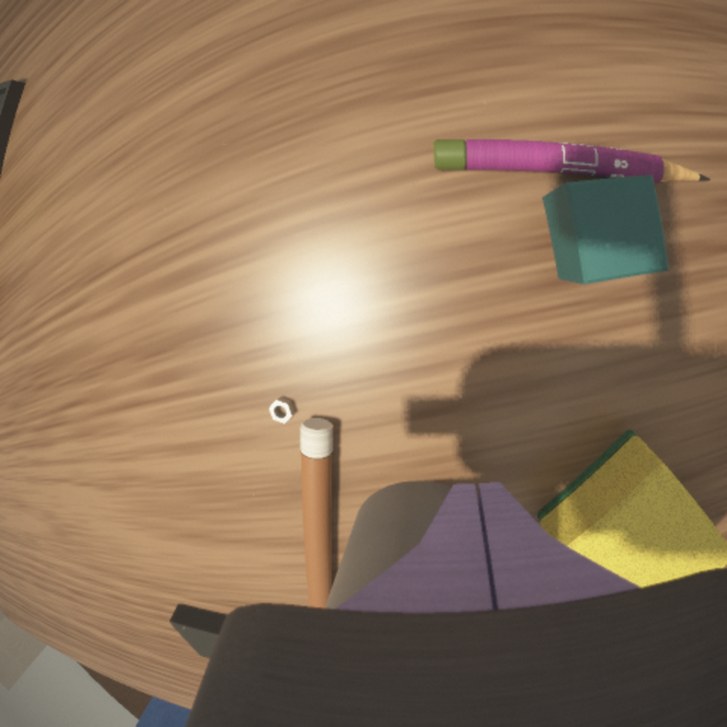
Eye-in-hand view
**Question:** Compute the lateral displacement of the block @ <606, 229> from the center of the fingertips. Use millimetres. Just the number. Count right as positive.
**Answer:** 43

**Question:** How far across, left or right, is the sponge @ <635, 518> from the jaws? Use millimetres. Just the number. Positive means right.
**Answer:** 72

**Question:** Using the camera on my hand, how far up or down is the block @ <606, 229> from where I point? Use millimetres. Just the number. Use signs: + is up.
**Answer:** 71

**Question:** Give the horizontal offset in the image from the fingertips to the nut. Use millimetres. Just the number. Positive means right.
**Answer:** -81

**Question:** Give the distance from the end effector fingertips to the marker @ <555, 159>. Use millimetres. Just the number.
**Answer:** 121

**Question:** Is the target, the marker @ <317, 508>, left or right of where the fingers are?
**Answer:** left

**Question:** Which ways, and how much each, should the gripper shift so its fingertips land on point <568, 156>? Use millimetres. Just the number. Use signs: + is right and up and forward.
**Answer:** (38, 97, 68)

